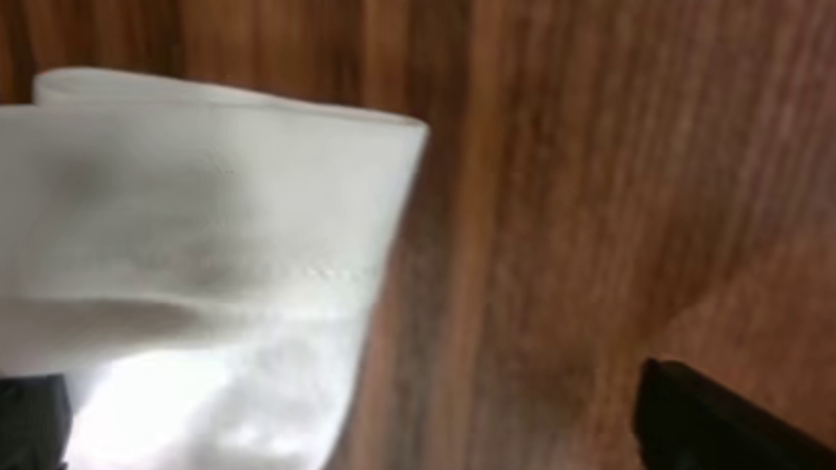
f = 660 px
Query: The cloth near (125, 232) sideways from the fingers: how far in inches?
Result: 1.2 left
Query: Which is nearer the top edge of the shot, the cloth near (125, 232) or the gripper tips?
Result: the cloth near (125, 232)
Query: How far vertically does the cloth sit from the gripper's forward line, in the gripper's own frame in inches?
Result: 1.0 up
